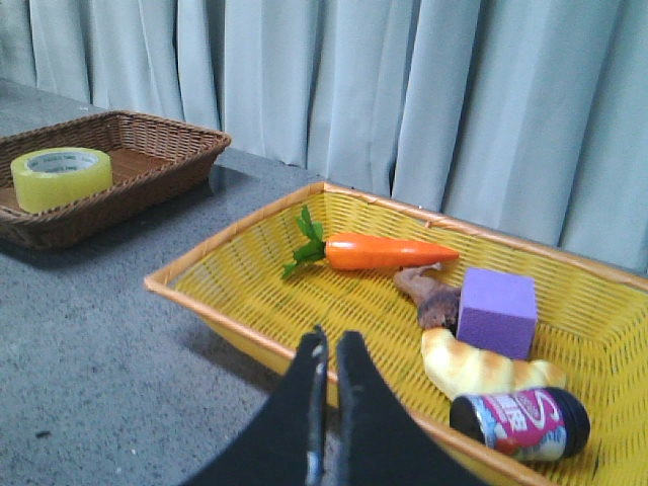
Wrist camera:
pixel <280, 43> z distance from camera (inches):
30
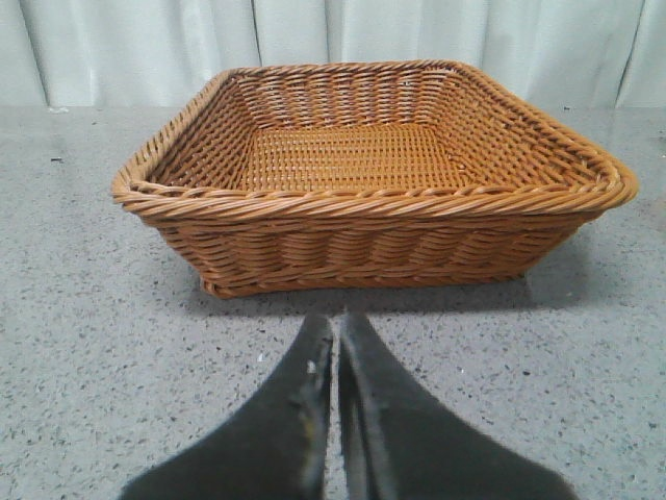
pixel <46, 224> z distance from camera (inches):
14
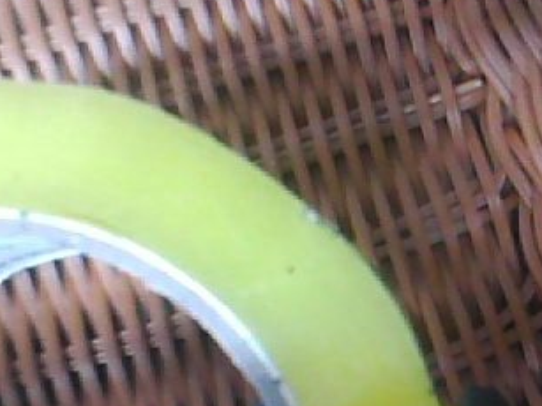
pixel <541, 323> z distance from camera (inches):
6
